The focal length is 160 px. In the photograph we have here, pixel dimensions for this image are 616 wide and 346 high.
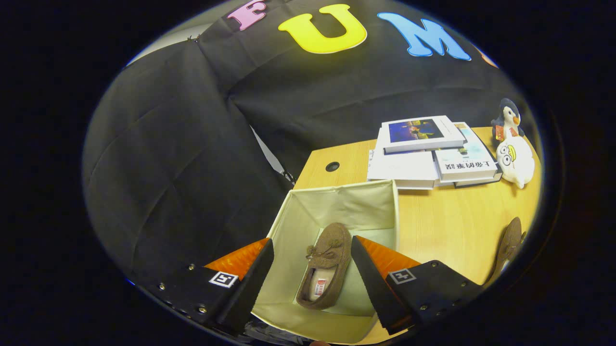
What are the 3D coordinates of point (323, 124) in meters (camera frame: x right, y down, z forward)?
(0.055, -0.298, 0.713)

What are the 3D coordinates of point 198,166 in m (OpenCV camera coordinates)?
(-0.502, -0.066, 0.564)

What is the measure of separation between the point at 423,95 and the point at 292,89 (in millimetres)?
576

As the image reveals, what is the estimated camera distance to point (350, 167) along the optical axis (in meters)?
0.536

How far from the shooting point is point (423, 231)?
257 mm

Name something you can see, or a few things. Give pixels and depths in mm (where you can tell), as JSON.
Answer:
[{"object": "open cream fabric storage box", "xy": [337, 202], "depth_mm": 284}, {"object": "pale wooden table", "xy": [442, 230]}, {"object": "penguin plush toy", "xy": [507, 118]}]

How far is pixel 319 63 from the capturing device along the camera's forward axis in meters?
0.478

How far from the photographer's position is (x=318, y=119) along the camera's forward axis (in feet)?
2.291

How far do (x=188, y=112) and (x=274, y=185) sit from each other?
0.696 m

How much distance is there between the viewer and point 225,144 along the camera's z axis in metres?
0.682

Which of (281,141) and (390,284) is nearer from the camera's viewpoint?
(390,284)

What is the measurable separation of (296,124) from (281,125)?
8.9 centimetres

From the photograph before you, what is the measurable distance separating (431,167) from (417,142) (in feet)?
0.291

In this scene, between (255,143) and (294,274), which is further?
(255,143)

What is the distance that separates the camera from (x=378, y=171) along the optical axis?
14.32 inches

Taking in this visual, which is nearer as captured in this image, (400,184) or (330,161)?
(400,184)

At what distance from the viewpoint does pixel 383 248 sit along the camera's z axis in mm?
110

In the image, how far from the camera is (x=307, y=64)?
0.495 metres
